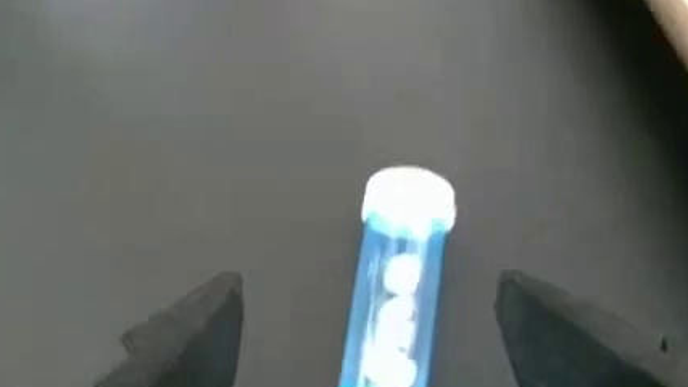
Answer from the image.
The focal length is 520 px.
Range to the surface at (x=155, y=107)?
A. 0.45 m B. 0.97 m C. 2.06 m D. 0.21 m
D
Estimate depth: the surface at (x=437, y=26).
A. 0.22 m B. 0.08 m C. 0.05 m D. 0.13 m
A
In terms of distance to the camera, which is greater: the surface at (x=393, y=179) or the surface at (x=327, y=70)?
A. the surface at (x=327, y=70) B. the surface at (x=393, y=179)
A
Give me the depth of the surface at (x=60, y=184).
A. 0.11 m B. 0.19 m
B
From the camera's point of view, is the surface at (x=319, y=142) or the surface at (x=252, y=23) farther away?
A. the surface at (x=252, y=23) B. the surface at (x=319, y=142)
A
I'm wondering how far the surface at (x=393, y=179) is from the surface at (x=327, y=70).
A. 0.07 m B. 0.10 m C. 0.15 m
A
